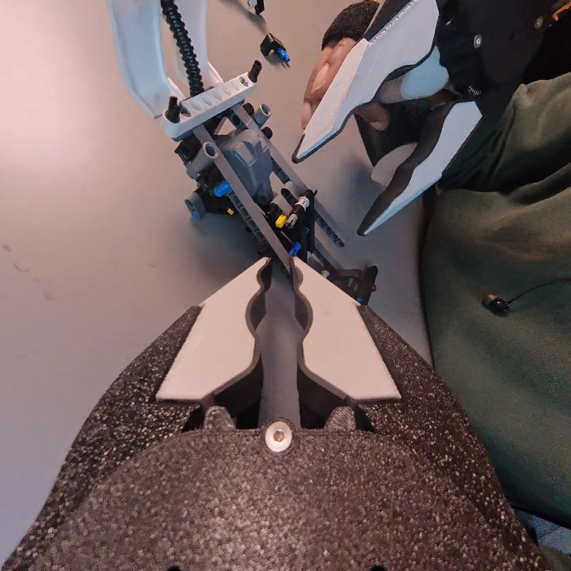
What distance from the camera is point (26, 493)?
0.097m

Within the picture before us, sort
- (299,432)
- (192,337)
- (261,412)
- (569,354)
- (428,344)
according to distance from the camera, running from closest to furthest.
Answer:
(299,432)
(192,337)
(261,412)
(569,354)
(428,344)

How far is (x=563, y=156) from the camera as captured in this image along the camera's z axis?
10.22 inches

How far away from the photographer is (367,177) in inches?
11.44

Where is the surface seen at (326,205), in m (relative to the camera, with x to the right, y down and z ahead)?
(0.040, -0.079, 0.238)

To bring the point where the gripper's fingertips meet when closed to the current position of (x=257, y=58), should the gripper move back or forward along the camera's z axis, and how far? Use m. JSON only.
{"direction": "forward", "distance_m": 0.082}

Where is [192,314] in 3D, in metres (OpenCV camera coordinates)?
(-0.036, 0.011, 0.092)

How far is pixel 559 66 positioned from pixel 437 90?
2.905ft

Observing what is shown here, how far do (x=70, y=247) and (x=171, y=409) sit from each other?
0.378 ft

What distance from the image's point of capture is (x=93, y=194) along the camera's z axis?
5.31 inches

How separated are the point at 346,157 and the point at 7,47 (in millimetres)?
265

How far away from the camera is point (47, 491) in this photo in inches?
3.93

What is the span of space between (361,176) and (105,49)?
24.5 cm

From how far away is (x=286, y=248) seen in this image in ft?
0.526

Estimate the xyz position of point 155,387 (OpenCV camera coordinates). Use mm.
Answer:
(-36, 28, 66)

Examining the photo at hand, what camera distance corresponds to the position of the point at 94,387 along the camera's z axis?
116mm

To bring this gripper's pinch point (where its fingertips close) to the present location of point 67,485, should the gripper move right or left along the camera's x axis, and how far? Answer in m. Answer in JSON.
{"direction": "left", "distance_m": 0.044}

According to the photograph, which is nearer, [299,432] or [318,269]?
[299,432]

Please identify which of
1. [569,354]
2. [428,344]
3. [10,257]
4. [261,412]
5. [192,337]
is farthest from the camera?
[428,344]

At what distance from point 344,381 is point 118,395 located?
0.061 meters

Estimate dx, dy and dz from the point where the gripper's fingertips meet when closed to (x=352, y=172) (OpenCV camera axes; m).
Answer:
(0.077, -0.116, 0.123)

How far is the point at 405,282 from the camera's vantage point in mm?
280

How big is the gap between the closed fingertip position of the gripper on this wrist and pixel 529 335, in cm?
21.5

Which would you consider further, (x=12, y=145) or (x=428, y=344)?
(x=428, y=344)

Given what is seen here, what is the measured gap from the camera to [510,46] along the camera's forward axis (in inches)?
5.44

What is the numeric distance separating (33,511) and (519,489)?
335mm
